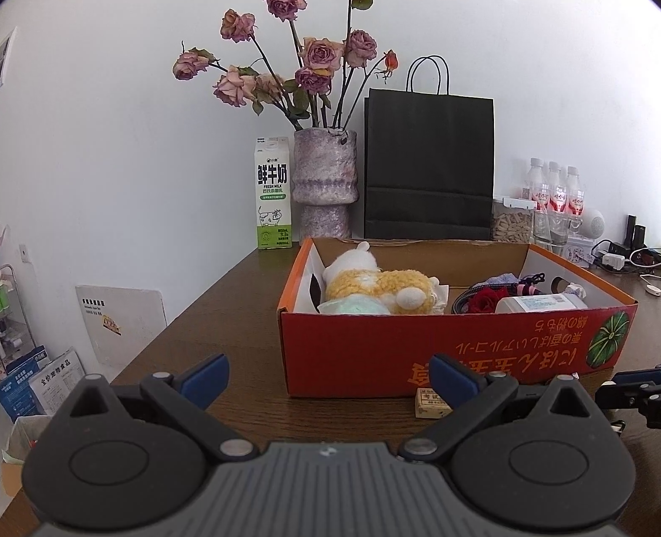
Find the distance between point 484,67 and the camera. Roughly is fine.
Close to 22 inches.

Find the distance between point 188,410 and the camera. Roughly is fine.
Close to 3 inches.

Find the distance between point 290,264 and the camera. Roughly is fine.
Close to 21 inches.

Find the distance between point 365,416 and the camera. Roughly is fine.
Close to 8 inches.

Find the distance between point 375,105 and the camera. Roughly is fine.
Close to 21 inches.

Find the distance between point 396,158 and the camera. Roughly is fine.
Close to 22 inches.

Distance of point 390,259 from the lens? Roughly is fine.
16 inches, roughly.

